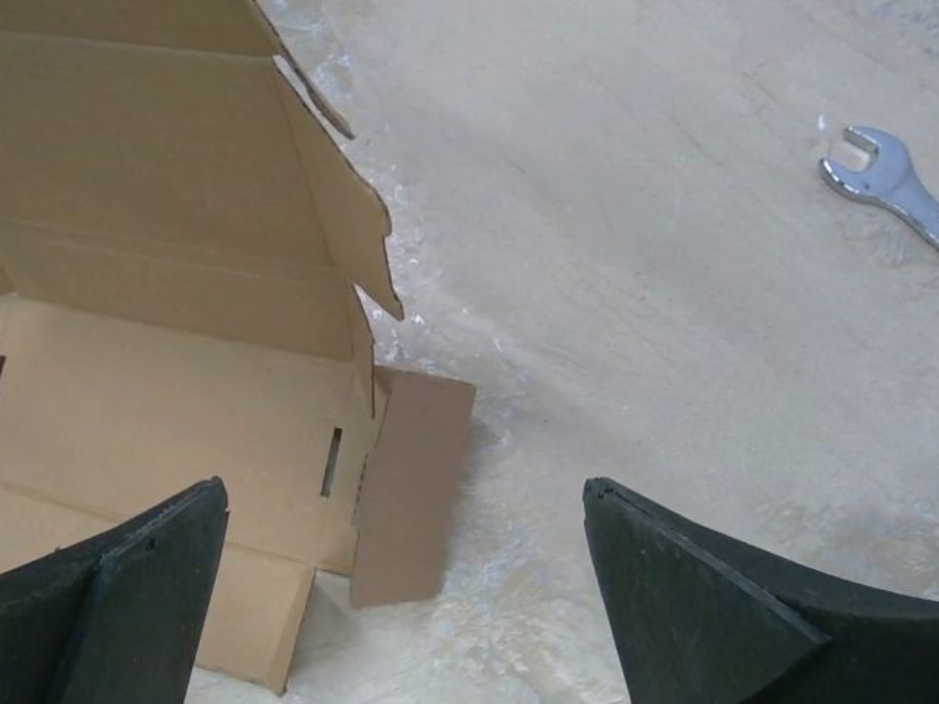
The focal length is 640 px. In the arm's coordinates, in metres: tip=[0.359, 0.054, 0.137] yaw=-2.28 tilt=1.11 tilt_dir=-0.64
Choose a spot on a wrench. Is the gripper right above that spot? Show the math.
Wrench: at (888, 187)
Going straight down, the gripper lands at: (450, 556)
Gap right in the image ≈ 0.200 m
Gap up in the image ≈ 0.149 m
Image right, in the arm's axes = (cos(yaw), sin(yaw)) = (cos(-2.28), sin(-2.28)) = (-0.651, -0.759)
Image up, in the arm's axes = (-sin(yaw), cos(yaw)) = (0.759, -0.651)
Move = gap right · image right + gap up · image up = 0.200 · (-0.651, -0.759) + 0.149 · (0.759, -0.651) = (-0.017, -0.249) m
Target = tip + move = (0.359, 0.054) + (-0.017, -0.249) = (0.342, -0.195) m
Distance to move = √((-0.017)² + (-0.249)²) = 0.250 m
Lined up (within 0.02 m)? 0.250 ≥ 0.02, so no
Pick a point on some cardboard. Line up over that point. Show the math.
Cardboard: at (115, 351)
Going straight down, the gripper lands at: (450, 556)
Gap right in the image ≈ -0.163 m
Gap up in the image ≈ 0.100 m
Image right, in the arm's axes = (cos(yaw), sin(yaw)) = (cos(-2.28), sin(-2.28)) = (-0.651, -0.759)
Image up, in the arm's axes = (-sin(yaw), cos(yaw)) = (0.759, -0.651)
Move = gap right · image right + gap up · image up = -0.163 · (-0.651, -0.759) + 0.100 · (0.759, -0.651) = (0.182, 0.059) m
Target = tip + move = (0.359, 0.054) + (0.182, 0.059) = (0.541, 0.113) m
Distance to move = √(0.182² + 0.059²) = 0.191 m
Lined up before the move (within 0.02 m)? 0.191 ≥ 0.02, so no
